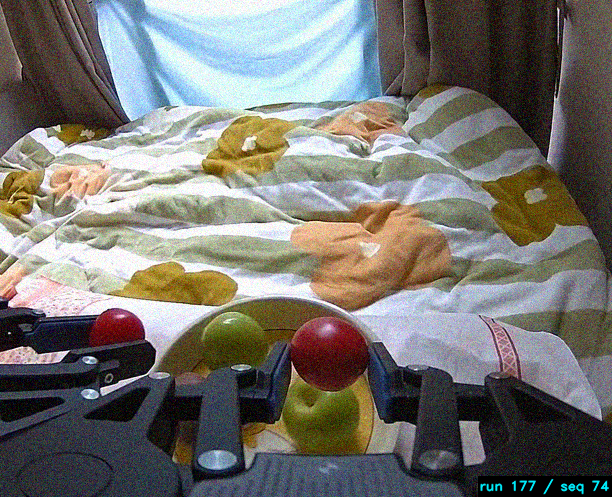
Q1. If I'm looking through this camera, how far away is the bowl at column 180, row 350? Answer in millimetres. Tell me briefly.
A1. 301 millimeters, roughly.

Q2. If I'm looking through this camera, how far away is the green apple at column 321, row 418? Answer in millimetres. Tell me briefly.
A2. Roughly 217 millimeters from the viewpoint.

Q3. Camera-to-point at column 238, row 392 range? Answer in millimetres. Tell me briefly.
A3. 87 millimeters.

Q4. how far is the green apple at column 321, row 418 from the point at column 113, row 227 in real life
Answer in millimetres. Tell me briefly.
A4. Around 820 millimeters.

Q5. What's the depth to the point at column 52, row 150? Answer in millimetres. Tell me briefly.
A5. 1161 millimeters.

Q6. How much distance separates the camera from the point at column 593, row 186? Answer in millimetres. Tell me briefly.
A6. Roughly 826 millimeters.

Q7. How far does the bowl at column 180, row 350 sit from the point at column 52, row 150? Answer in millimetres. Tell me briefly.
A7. About 1306 millimeters apart.

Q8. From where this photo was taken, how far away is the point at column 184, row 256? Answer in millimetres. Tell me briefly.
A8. 728 millimeters.

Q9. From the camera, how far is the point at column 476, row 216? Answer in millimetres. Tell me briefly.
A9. Close to 646 millimeters.

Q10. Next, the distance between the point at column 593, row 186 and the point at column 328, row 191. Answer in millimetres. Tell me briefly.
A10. About 767 millimeters, straight-line.

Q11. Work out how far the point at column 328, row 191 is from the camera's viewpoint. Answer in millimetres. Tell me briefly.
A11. Estimated at 766 millimeters.

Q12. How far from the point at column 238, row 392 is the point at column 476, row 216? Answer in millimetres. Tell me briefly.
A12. 657 millimeters

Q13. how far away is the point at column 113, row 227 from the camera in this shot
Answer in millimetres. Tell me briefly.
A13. Looks like 854 millimeters.

